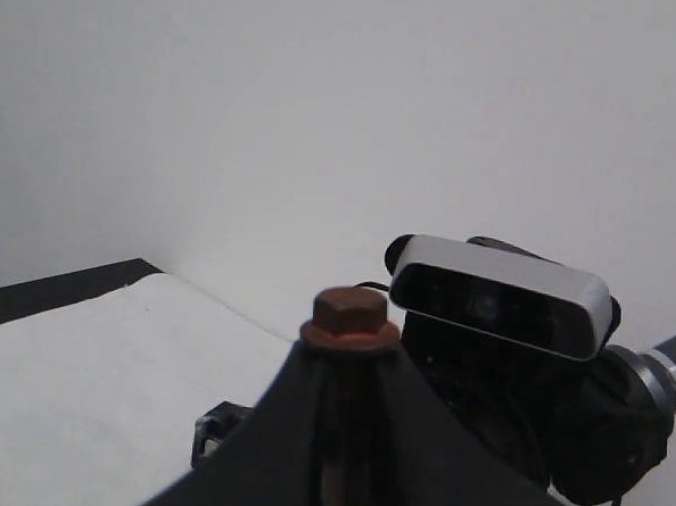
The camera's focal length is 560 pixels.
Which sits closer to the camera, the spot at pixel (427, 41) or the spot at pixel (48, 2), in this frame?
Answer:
The spot at pixel (427, 41)
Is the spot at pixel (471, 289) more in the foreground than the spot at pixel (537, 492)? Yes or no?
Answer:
No
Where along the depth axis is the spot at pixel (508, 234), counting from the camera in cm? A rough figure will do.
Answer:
67 centimeters
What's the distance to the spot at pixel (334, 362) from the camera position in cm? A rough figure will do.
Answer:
11 centimeters
